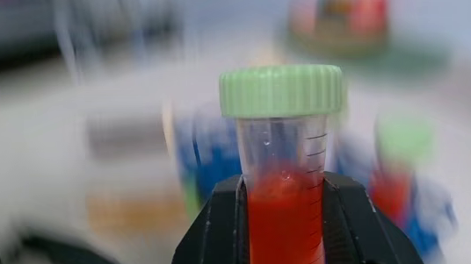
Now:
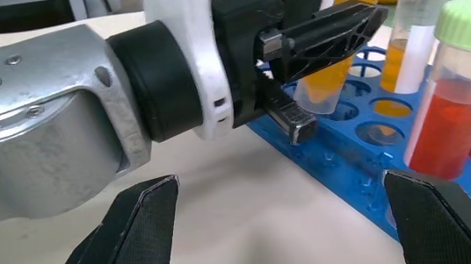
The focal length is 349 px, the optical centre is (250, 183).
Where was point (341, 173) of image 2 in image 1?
hidden
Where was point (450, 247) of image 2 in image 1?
on the gripper
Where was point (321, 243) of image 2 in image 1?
out of view
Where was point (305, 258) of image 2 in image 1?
out of view
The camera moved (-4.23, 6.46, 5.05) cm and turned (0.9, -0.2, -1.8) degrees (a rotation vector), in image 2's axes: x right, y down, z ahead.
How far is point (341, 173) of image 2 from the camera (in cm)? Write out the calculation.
Match in image 1: hidden, so can't triangulate
Depth by eye ≈ 22.3 cm
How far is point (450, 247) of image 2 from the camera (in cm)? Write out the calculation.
Match in image 1: it moves with the camera, so can't triangulate
Depth by eye ≈ 7.1 cm
